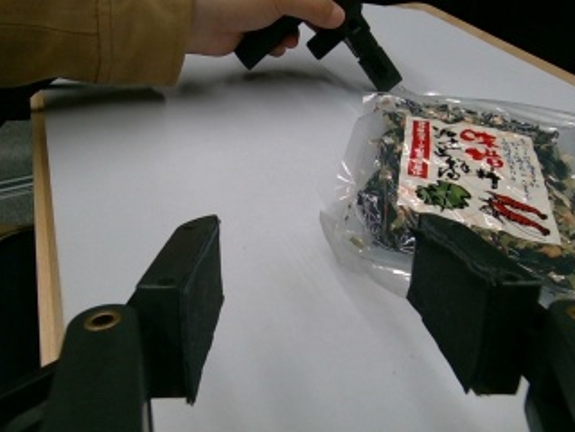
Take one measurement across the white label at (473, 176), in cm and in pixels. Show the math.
True span ≈ 10.0 cm
Opposite edges: (401, 162), (547, 191)
Span in the image = sqrt((547 - 401)^2 + (191 - 162)^2) = 149 px
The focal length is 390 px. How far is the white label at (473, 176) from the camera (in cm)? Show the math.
Depth = focal length * true span / span in the image = 390 * 10.0 / 149 = 26.2 cm
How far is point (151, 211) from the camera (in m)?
0.26
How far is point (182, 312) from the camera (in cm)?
7.0
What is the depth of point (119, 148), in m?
0.30
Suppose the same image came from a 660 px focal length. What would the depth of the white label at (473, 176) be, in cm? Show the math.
Depth = focal length * true span / span in the image = 660 * 10.0 / 149 = 44.3 cm
